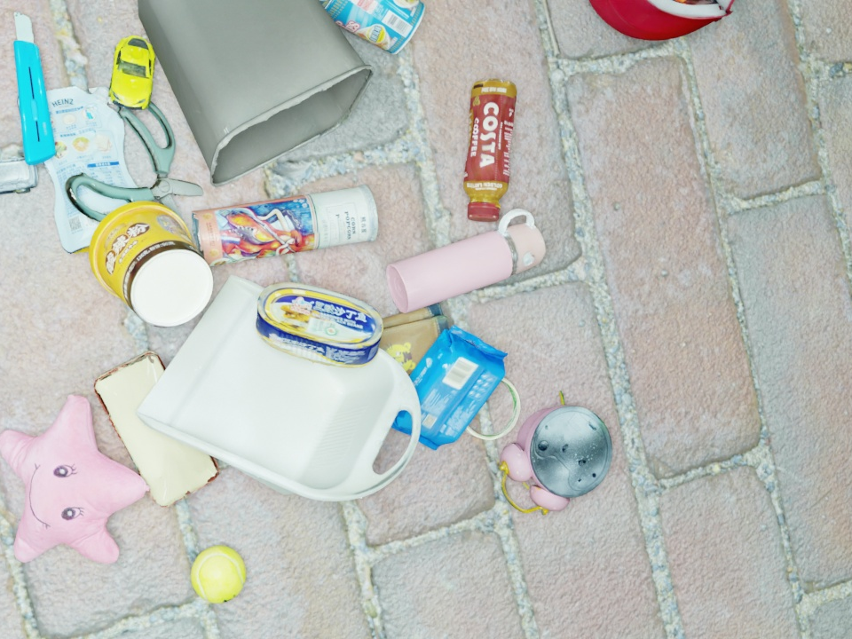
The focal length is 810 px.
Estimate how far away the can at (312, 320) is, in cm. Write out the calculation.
Endpoints: (257, 308), (380, 342)
Physical size: about 14.6 cm
Size in pixels = sqrt((380 - 257)^2 + (342 - 308)^2) = 128 px
Depth = focal length * physical size / size in pixels = 810 * 14.6 / 128 = 92.4 cm
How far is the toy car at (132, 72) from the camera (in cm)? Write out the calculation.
Endpoints: (139, 35), (128, 108)
Physical size: about 8.4 cm
Size in pixels = sqrt((139 - 128)^2 + (108 - 35)^2) = 74 px
Depth = focal length * physical size / size in pixels = 810 * 8.4 / 74 = 91.9 cm
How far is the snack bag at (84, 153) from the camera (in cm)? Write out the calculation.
Endpoints: (54, 89), (83, 249)
Physical size: about 18.9 cm
Size in pixels = sqrt((83 - 54)^2 + (249 - 89)^2) = 163 px
Depth = focal length * physical size / size in pixels = 810 * 18.9 / 163 = 93.9 cm
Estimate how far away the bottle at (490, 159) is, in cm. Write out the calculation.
Endpoints: (495, 79), (483, 221)
Physical size: about 18.2 cm
Size in pixels = sqrt((495 - 483)^2 + (221 - 79)^2) = 143 px
Depth = focal length * physical size / size in pixels = 810 * 18.2 / 143 = 103.1 cm
